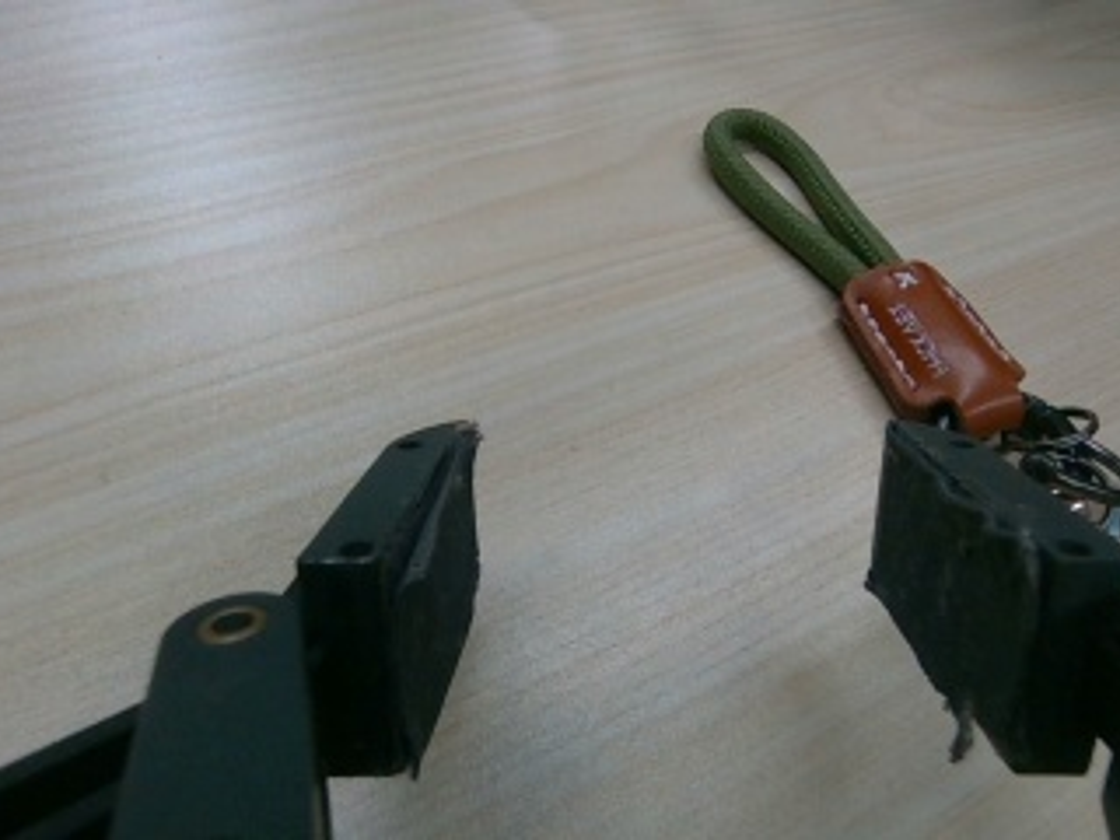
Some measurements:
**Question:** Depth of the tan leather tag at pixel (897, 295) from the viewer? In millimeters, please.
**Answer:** 154 mm

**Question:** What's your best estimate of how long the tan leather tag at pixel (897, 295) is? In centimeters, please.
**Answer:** 4.2 cm

